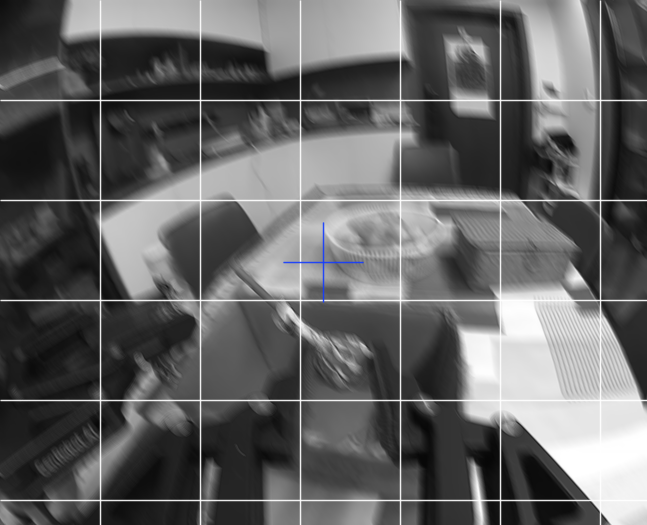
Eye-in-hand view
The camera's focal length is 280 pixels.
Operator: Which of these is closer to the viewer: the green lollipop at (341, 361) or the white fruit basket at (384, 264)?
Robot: The green lollipop.
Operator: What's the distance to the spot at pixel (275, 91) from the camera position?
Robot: 205 cm.
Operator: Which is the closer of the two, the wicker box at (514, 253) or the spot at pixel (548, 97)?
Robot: The wicker box at (514, 253).
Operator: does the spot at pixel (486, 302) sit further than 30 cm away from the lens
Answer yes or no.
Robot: Yes.
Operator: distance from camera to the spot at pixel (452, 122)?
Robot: 191 cm.
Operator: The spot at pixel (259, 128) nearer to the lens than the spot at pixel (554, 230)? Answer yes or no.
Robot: No.
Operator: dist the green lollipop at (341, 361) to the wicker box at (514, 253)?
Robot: 46 cm.
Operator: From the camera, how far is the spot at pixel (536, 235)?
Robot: 44 cm.
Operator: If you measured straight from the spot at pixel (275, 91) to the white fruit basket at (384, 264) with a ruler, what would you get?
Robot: 220 cm.
